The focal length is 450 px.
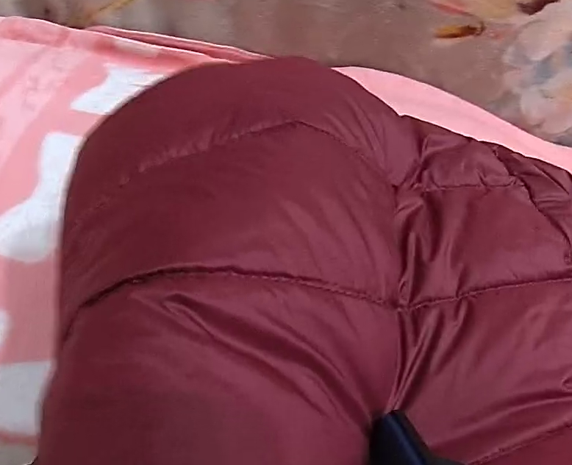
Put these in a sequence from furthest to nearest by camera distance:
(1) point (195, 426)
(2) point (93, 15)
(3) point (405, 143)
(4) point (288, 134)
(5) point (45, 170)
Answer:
(2) point (93, 15) → (5) point (45, 170) → (3) point (405, 143) → (4) point (288, 134) → (1) point (195, 426)

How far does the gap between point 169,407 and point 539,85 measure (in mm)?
560

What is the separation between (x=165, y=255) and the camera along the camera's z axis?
4.20 inches

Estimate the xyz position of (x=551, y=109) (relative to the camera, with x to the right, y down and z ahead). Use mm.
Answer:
(342, -167, 498)

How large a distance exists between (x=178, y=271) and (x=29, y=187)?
192 millimetres

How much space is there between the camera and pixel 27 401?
14.5 centimetres

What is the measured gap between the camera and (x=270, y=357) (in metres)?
0.094

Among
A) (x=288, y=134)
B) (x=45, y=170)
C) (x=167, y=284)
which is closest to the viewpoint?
(x=167, y=284)

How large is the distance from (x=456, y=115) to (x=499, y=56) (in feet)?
0.334

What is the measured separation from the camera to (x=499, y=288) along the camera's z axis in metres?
0.138

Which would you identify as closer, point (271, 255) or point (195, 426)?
point (195, 426)

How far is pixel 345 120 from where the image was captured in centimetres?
16.6

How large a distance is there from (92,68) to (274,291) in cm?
33.9

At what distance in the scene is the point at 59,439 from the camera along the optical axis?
81mm

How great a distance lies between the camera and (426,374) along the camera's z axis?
11.7cm

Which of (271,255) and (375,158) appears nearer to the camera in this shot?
(271,255)

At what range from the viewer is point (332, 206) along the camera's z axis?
131 millimetres

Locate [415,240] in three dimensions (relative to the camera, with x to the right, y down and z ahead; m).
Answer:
(0.043, 0.002, 0.147)

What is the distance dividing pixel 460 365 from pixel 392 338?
0.075 feet

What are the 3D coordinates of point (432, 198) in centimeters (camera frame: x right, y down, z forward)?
(5.5, -1.4, 16.3)

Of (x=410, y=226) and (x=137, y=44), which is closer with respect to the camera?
(x=410, y=226)

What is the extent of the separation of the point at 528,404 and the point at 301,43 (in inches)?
16.02

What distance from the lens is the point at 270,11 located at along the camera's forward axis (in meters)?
0.406
